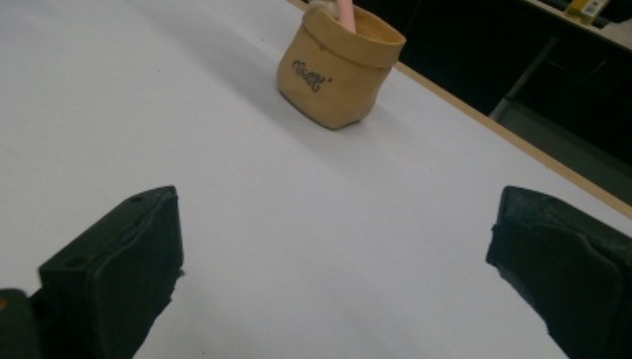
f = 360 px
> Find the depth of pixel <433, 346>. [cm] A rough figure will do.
It's 17cm away.
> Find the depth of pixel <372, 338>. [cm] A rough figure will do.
It's 16cm away.
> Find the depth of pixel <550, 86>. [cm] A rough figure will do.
It's 146cm away.
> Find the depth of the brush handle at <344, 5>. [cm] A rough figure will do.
It's 26cm away.
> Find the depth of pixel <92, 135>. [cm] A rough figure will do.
It's 20cm away.
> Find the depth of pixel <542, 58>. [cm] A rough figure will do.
It's 139cm away.
